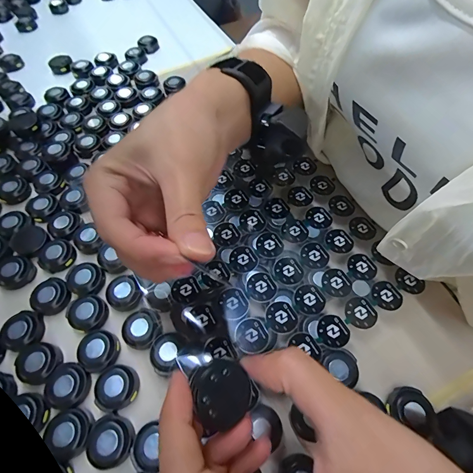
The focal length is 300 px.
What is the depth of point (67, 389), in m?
0.21
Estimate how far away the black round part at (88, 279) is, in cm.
26.0
